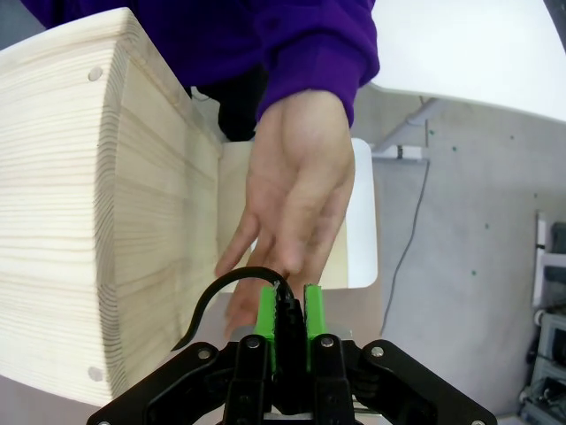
<question>Tell me the distance from the viewpoint to the spot at pixel x=208, y=146. Tell me briefly.</question>
<answer>From where the picture was taken, the spot at pixel x=208, y=146 is about 344 millimetres away.</answer>
<question>Tell me the distance from the viewpoint to the spot at pixel x=542, y=141. Tell me briefly.</question>
<answer>From where the picture was taken, the spot at pixel x=542, y=141 is about 1404 millimetres away.</answer>
<question>Tell me the distance from the viewpoint to the spot at pixel x=75, y=181. Tell me briefly.</question>
<answer>From where the picture was taken, the spot at pixel x=75, y=181 is about 120 millimetres away.</answer>
